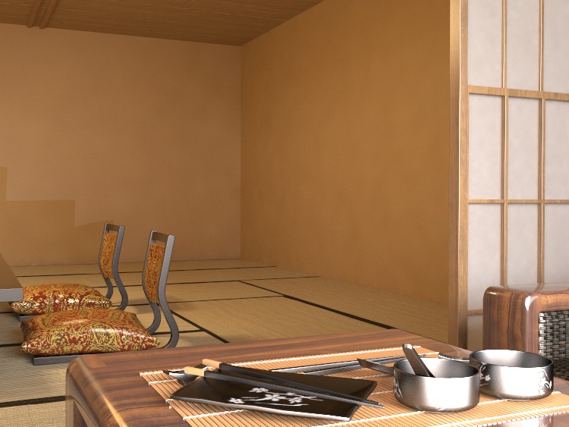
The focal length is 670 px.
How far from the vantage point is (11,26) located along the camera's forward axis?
22.1 ft

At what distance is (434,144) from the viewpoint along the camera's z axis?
4.70m

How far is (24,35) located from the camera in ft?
22.3

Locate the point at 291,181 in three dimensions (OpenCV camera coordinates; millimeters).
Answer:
(70, -316, 6687)

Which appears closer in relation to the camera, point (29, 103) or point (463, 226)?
point (463, 226)

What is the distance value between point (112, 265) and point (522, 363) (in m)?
3.48

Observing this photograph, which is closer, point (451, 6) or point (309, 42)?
point (451, 6)

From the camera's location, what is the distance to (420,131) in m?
4.84

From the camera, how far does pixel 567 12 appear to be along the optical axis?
3.43 meters

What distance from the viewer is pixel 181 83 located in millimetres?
7559

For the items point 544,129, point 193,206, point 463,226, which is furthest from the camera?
point 193,206

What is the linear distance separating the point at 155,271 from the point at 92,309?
36 cm

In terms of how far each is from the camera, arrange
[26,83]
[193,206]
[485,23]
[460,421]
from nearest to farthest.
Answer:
[460,421] → [485,23] → [26,83] → [193,206]

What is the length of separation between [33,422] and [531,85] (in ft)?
9.17

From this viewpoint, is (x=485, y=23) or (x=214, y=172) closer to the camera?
(x=485, y=23)

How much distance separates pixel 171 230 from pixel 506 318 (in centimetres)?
641

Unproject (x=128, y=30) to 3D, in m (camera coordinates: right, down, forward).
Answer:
(-1.66, -1.95, 7.08)

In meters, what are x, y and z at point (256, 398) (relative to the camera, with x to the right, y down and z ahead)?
(-0.03, 0.19, 0.68)

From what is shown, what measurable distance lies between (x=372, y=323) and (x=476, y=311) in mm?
2088

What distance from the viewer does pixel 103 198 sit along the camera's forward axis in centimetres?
720

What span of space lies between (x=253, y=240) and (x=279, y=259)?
0.69 metres

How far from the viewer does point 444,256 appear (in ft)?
15.2

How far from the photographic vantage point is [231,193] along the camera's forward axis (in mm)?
7855
